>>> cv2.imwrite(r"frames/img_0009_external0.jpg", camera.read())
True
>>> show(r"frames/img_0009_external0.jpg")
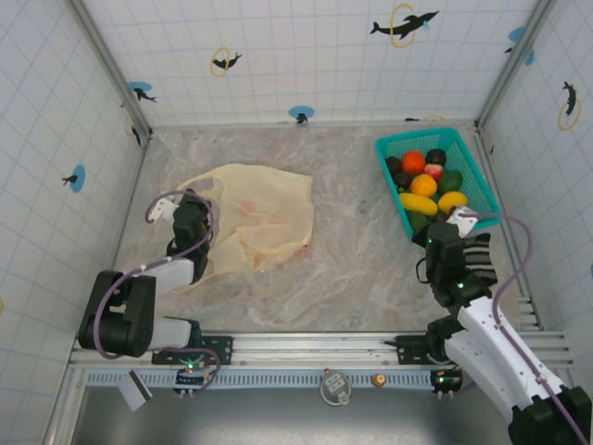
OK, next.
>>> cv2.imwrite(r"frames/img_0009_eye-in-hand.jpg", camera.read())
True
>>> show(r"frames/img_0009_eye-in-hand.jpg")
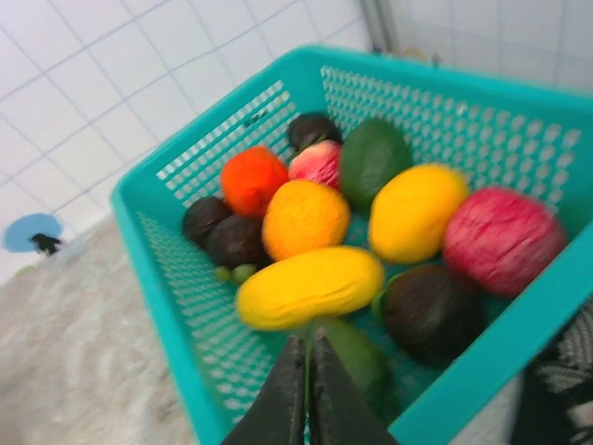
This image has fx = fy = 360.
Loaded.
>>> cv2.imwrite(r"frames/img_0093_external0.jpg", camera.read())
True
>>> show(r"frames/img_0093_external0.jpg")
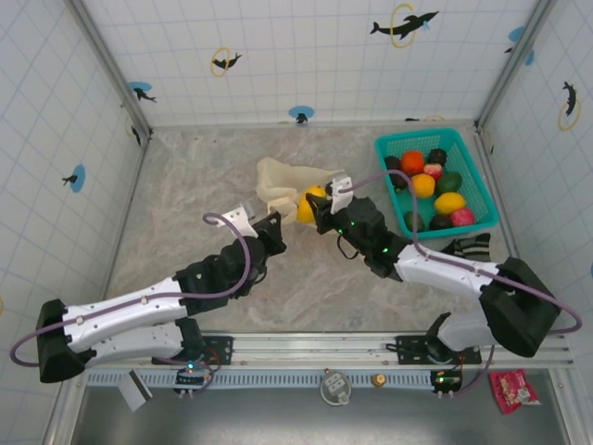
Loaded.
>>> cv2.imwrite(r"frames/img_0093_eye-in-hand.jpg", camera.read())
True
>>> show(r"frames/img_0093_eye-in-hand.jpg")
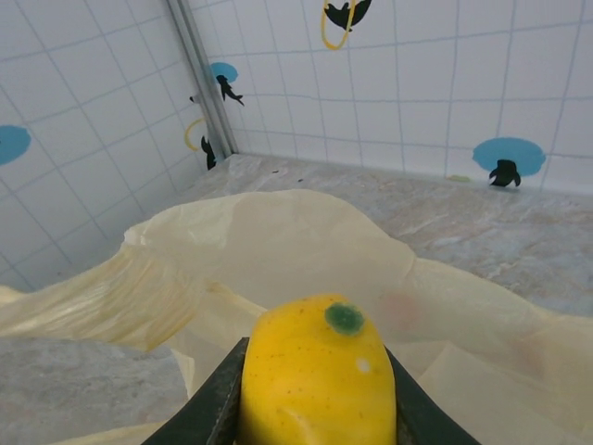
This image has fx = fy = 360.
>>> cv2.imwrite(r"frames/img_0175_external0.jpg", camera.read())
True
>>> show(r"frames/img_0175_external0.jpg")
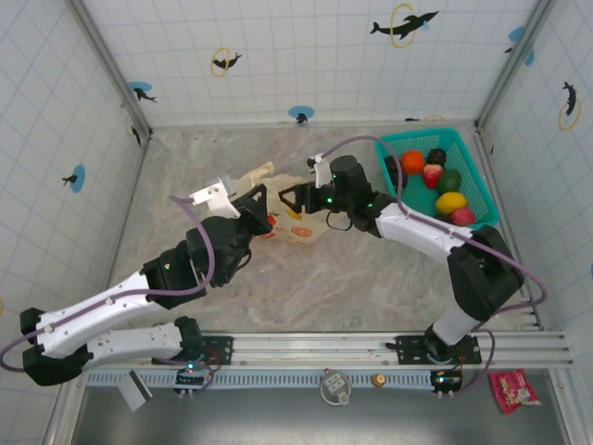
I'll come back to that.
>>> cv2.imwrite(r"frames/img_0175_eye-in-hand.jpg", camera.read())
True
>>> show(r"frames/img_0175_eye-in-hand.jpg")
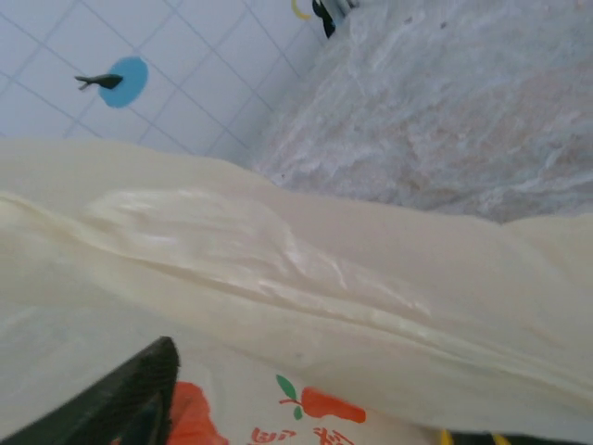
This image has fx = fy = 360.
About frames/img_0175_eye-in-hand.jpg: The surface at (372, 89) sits 19 inches from the camera.
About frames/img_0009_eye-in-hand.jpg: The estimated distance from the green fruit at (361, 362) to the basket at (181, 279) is 6 inches.
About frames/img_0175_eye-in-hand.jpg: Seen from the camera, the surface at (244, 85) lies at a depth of 25 inches.
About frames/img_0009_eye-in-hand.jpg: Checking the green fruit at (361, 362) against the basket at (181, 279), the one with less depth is the green fruit.
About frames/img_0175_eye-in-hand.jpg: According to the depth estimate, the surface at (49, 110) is 20 inches from the camera.
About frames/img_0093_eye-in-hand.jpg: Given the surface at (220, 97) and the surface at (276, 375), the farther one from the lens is the surface at (220, 97).
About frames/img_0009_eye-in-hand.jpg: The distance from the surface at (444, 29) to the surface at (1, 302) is 28 inches.
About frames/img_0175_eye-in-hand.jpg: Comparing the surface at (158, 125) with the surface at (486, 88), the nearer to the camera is the surface at (486, 88).
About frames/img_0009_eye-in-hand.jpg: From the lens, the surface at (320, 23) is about 22 inches away.
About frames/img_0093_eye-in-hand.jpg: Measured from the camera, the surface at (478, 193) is 19 inches away.
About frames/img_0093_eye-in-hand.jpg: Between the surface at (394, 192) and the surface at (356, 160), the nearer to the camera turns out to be the surface at (394, 192).
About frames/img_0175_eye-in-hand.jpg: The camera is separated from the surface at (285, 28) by 25 inches.
